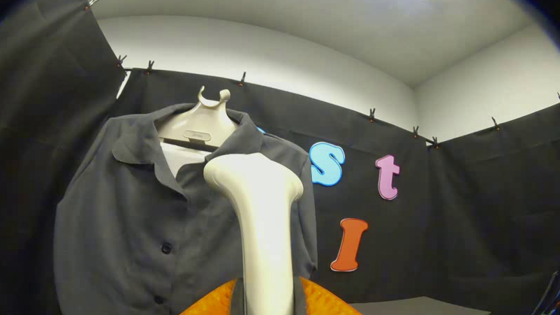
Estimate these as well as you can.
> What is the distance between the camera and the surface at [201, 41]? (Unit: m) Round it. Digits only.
2.00
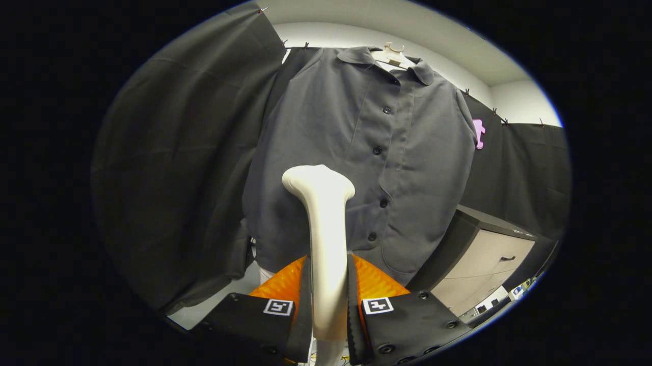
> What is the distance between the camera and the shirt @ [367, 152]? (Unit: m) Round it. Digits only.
0.30
